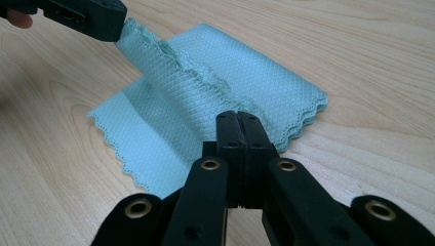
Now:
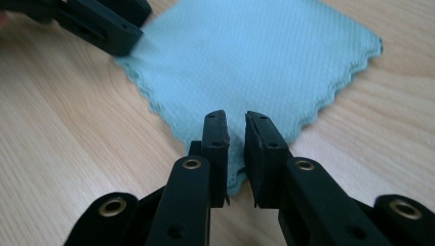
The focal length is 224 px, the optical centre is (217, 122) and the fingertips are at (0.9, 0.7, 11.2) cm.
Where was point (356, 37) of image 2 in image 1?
[307, 88]
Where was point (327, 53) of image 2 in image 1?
[283, 102]
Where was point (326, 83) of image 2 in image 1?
[282, 128]
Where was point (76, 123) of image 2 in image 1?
[59, 186]
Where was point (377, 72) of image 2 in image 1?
[322, 124]
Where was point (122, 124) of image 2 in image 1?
[99, 186]
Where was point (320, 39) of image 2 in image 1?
[276, 90]
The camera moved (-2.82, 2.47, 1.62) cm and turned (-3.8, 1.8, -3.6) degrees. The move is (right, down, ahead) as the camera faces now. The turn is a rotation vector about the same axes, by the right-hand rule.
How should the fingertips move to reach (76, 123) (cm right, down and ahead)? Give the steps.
Same point in image 1: (59, 186)
Lens distortion: small
Corrected for the turn = (59, 186) rotated by (3.8, -1.8, 3.6) degrees = (47, 161)
Parallax in y = 161 - 123 = 38 px
Pixels from centre = 161 - 122 = 39 px
Depth = (focal length × move down - pixels from centre × move ahead) / parallax = (224 × 2.47 - 39 × 1.62) / 38 = (553.28 - 63.18) / 38 = 490.1 / 38 = 12.9 cm
Right of the camera = (x - centre x) × depth / focal length = (76 - 217) × 12.9 / 224 = -8.1 cm
Down from the camera = (y - centre y) × depth / focal length = (123 - 122) × 12.9 / 224 = 0.1 cm
From the fingertips = (right, down, depth) - fingertips = (-8.1, 0.1, 12.9) - (0.9, 0.7, 11.2) = (-9.0, -0.6, 1.7) cm
If I closed now, would that point be between the fingertips? no
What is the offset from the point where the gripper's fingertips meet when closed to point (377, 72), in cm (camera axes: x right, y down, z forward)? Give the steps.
Same point in image 1: (322, 124)
Lens distortion: small
Corrected for the turn = (322, 124) rotated by (3.8, -1.8, 3.6) degrees = (314, 116)
Parallax in x = 314 - 377 = -63 px
Pixels from centre = 314 - 217 = 97 px
Depth = (focal length × move right - pixels from centre × move ahead) / parallax = (224 × (-2.82) - 97 × 1.62) / (-63) = (-631.68 - 157.14) / (-63) = -788.82 / (-63) = 12.5 cm
Right of the camera = (x - centre x) × depth / focal length = (377 - 217) × 12.5 / 224 = 8.9 cm
Down from the camera = (y - centre y) × depth / focal length = (72 - 122) × 12.5 / 224 = -2.8 cm
From the fingertips = (right, down, depth) - fingertips = (8.9, -2.8, 12.5) - (0.9, 0.7, 11.2) = (8.0, -3.5, 1.3) cm
If I closed now, would that point be between the fingertips? no
